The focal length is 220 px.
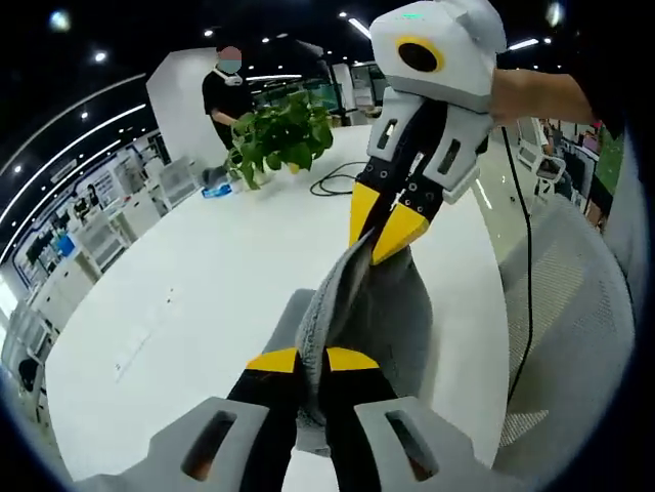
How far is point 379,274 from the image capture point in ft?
0.53

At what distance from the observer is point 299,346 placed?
4.29 inches

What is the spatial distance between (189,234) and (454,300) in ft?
2.30

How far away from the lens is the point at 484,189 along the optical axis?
2.11 metres

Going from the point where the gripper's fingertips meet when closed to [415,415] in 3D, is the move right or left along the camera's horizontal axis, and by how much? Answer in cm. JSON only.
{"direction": "right", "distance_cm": 3.1}

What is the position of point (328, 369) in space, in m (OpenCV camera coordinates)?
(0.003, 0.053, 0.087)

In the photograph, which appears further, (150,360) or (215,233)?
(215,233)

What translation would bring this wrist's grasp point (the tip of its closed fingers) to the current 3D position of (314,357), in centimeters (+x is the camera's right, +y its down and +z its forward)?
(-0.1, 0.5, -2.2)

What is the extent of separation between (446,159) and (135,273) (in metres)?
0.78

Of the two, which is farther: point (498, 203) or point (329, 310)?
point (498, 203)

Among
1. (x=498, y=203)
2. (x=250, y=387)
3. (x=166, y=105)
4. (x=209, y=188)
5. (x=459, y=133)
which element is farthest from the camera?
(x=166, y=105)

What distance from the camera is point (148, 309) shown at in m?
0.36

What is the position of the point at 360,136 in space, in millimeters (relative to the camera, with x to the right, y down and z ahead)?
(234, -669, 1155)

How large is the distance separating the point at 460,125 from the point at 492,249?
12.76 inches

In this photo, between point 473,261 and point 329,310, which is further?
point 473,261

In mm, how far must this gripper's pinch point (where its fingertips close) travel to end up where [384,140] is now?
141

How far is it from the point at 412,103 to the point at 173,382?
1.445 ft

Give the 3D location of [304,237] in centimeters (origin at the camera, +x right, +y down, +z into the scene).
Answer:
(-3.5, -2.5, 45.2)

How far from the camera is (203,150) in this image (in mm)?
2547

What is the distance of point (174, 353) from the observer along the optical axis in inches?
10.67

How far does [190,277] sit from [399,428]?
1.610 ft

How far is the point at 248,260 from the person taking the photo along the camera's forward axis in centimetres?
42.6

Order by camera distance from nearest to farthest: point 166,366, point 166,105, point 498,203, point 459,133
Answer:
point 459,133 < point 166,366 < point 498,203 < point 166,105

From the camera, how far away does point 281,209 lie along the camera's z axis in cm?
57.4

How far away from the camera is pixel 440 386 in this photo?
180 millimetres

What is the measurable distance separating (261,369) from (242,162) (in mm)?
668

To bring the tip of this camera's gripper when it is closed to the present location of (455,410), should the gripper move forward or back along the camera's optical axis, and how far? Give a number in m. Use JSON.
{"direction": "forward", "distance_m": 0.027}
